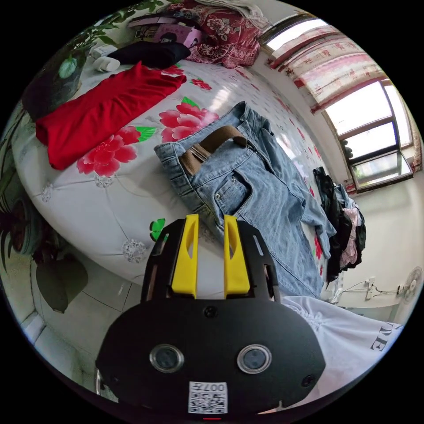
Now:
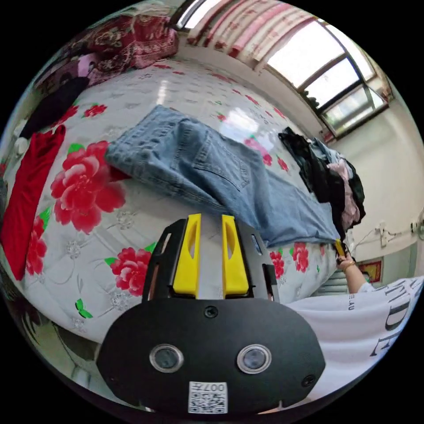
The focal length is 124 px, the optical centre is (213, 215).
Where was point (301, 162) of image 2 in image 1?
[324, 198]
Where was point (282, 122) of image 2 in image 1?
[317, 161]
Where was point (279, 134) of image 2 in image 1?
[314, 170]
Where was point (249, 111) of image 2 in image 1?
[298, 143]
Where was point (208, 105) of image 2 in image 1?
[276, 127]
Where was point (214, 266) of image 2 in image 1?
[270, 236]
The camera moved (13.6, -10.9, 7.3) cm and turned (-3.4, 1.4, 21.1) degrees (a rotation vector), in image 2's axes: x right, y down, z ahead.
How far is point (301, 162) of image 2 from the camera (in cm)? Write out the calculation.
In image 1: (324, 198)
Lens distortion: too large to triangulate
Estimated depth ≈ 55.6 cm
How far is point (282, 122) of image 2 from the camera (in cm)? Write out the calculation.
In image 1: (317, 161)
Lens distortion: too large to triangulate
Estimated depth ≈ 80.2 cm
